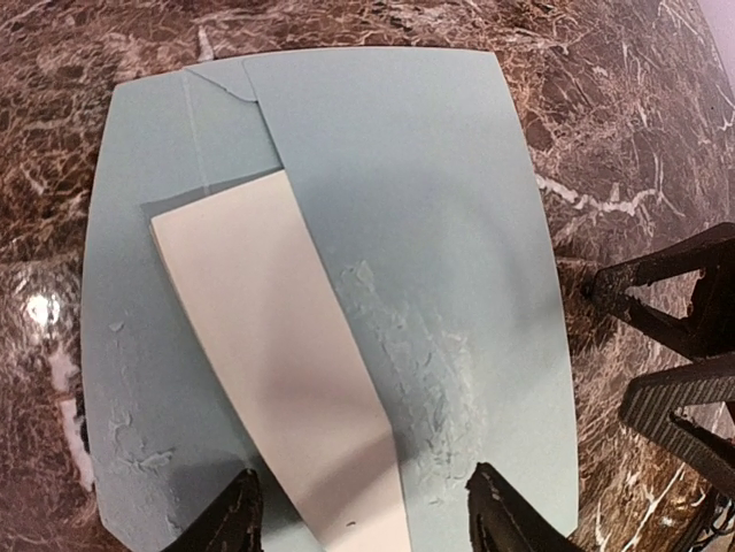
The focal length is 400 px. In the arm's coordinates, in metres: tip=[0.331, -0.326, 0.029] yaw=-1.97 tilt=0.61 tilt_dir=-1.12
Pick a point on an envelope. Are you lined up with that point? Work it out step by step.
Envelope: pixel (396, 143)
Where the gripper would land if lowered straight down: (351, 471)
Error right in the image ≈ 0.017 m
Error up in the image ≈ 0.094 m
Image right, in the arm's axes = (cos(yaw), sin(yaw)) = (cos(-1.97), sin(-1.97)) = (-0.389, -0.921)
Image up, in the arm's axes = (-sin(yaw), cos(yaw)) = (0.921, -0.389)
Move = error right × image right + error up × image up = 0.017 × (-0.389, -0.921) + 0.094 × (0.921, -0.389) = (0.080, -0.052) m
Target = tip + move = (0.331, -0.326) + (0.080, -0.052) = (0.411, -0.378) m
Distance to move = √(0.080² + (-0.052)²) = 0.095 m
Lined up (within 0.02 m)? 0.095 ≥ 0.02, so no
